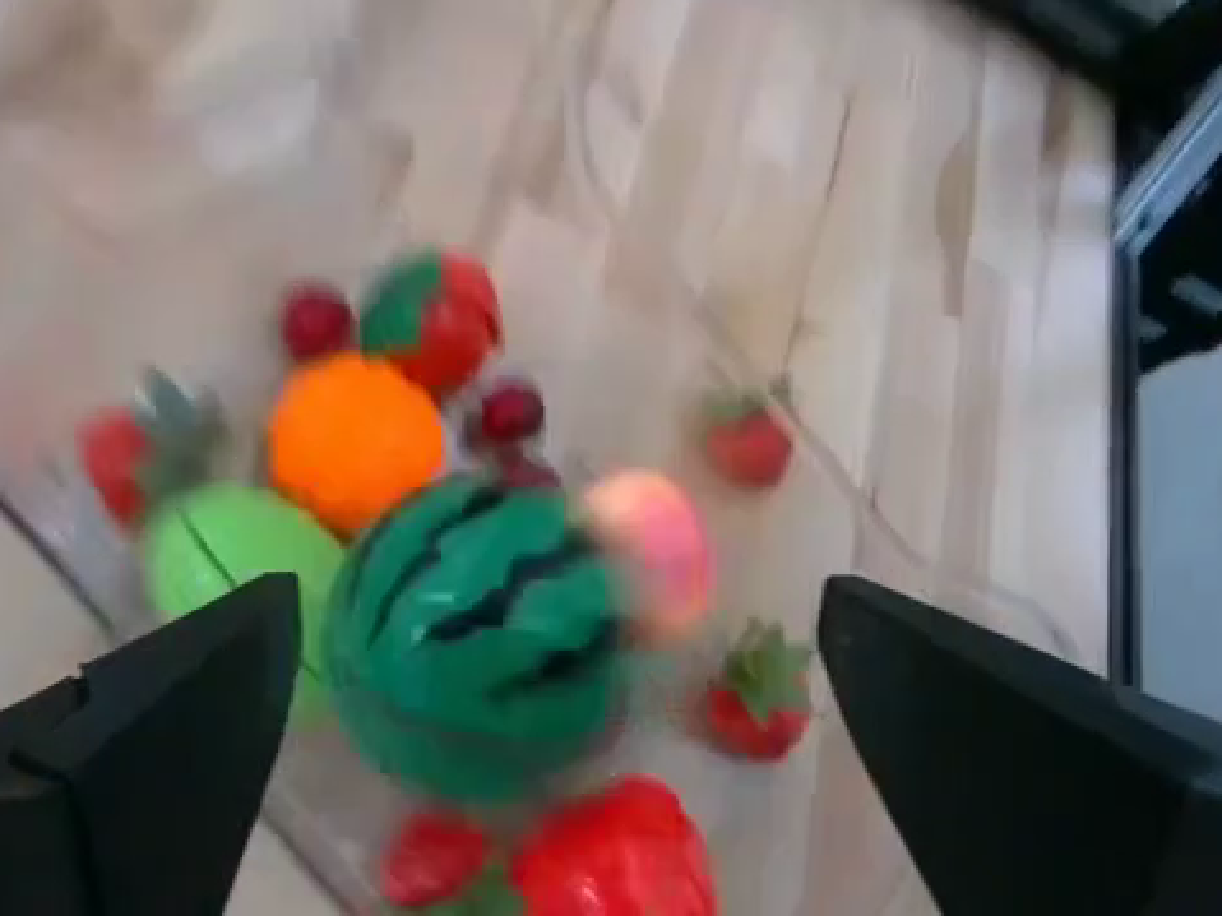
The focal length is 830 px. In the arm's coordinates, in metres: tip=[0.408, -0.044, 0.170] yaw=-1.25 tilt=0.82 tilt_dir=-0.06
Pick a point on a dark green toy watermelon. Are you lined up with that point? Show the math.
Dark green toy watermelon: pixel (480, 634)
Going straight down, the gripper lands at: (420, 683)
Offset right in the picture: about 0.011 m
Offset up in the picture: about 0.010 m
Picture right, in the arm's axes = (cos(yaw), sin(yaw)) = (cos(-1.25), sin(-1.25)) = (0.315, -0.949)
Picture up, in the arm's axes = (-sin(yaw), cos(yaw)) = (0.949, 0.315)
Move = offset right * picture right + offset up * picture up = 0.011 * (0.315, -0.949) + 0.010 * (0.949, 0.315) = (0.013, -0.007) m
Target = tip + move = (0.408, -0.044) + (0.013, -0.007) = (0.421, -0.051) m
Distance to move = sqrt(0.013^2 + (-0.007)^2) = 0.015 m
Lined up (within 0.02 m)? 0.015 < 0.02, so yes
